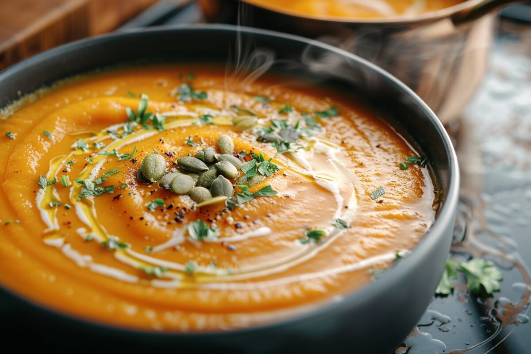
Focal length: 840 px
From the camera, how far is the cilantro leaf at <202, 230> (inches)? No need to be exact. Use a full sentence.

From where the picture was taken, the cilantro leaf at <202, 230> is about 13 inches away.

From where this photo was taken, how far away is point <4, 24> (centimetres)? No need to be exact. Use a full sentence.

In this image, the depth of point <4, 24> is roughly 51 centimetres.

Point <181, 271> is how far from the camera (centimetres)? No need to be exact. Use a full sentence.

Seen from the camera, point <181, 271> lies at a depth of 33 centimetres.

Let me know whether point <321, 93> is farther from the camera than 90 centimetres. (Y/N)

N

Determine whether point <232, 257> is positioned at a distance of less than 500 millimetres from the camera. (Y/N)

Y

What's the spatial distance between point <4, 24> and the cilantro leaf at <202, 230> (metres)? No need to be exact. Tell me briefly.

Straight-line distance, point <4, 24> to the cilantro leaf at <202, 230>: 0.24 metres.

